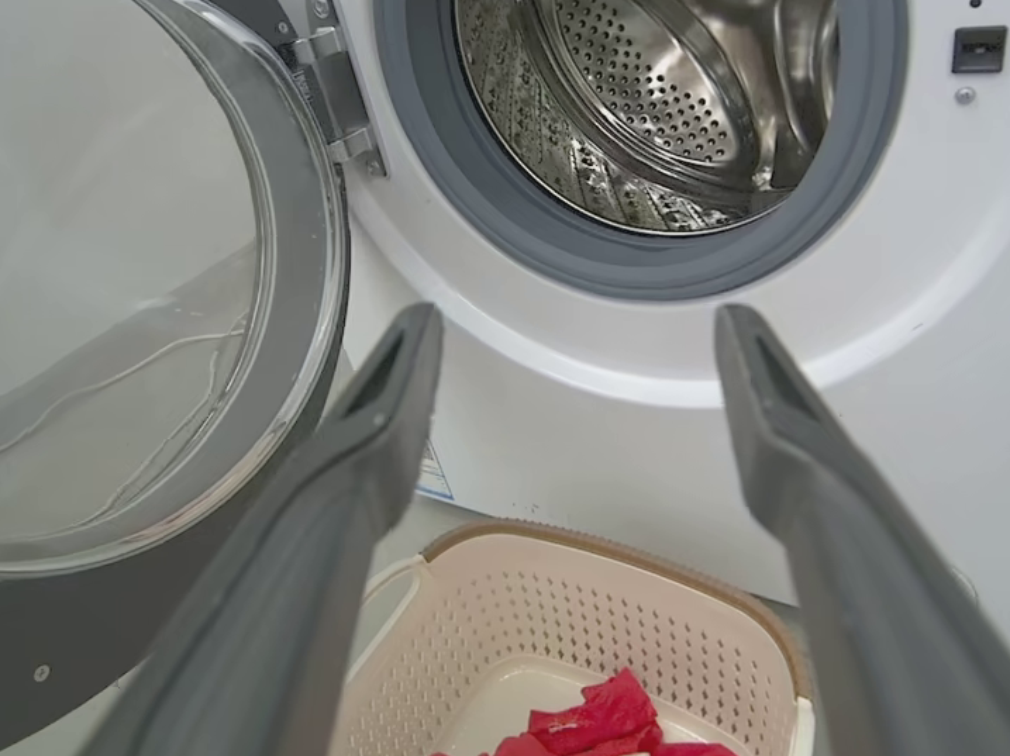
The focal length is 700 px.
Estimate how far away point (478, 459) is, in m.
0.68
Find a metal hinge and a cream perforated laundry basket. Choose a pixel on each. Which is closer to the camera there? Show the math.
Metal hinge: at (321, 65), depth ≈ 50.4 cm
Cream perforated laundry basket: at (541, 607), depth ≈ 58.4 cm
Compare the depths: 50.4 < 58.4
Closer: metal hinge
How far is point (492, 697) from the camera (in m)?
0.59
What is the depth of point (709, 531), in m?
0.58
